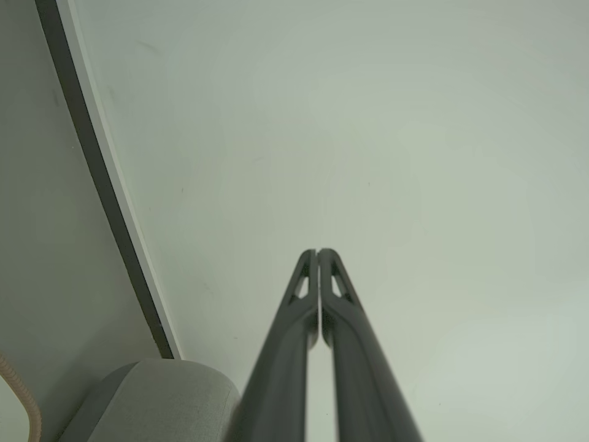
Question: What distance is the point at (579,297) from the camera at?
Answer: About 28.3 inches

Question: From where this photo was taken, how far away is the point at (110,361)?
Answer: About 28.9 inches

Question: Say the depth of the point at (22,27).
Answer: About 20.4 inches

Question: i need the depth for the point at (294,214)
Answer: About 27.2 inches

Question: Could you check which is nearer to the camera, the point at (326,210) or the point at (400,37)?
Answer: The point at (400,37)

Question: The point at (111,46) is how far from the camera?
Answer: About 22.2 inches

